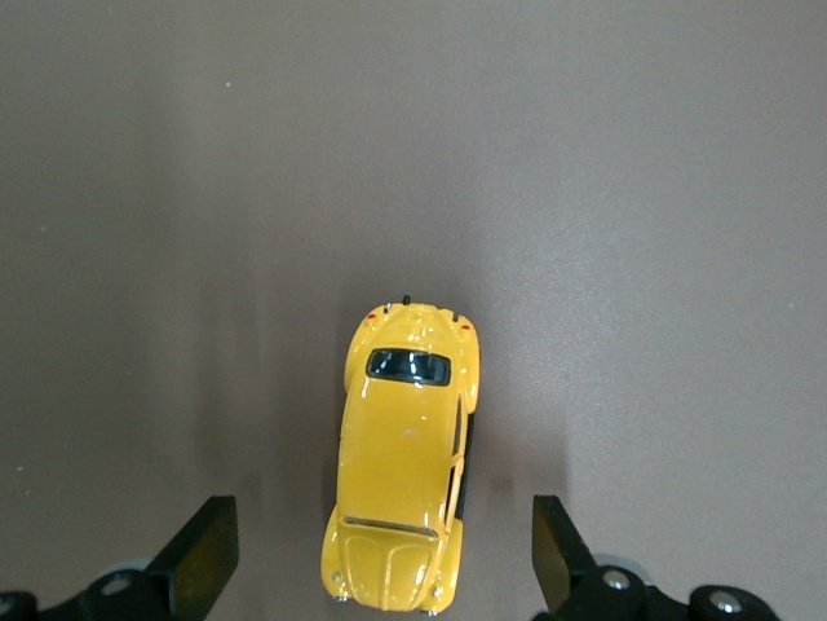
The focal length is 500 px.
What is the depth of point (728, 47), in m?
0.179
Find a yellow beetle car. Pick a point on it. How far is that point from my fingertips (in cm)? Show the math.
Where the fingertips would meet: at (386, 505), depth ≈ 16.4 cm
Yellow beetle car: at (392, 549), depth ≈ 15.9 cm
Ahead = object depth − fingertip depth = 15.9 − 16.4 = -0.5 cm
Right of the fingertips ≈ 0.2 cm
Down from the fingertips ≈ 1.2 cm
Distance = √(ahead² + right² + down²) = √((-0.5)² + 0.2² + 1.2²) = 1.3 cm
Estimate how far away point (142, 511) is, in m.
0.192
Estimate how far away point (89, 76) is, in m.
0.196
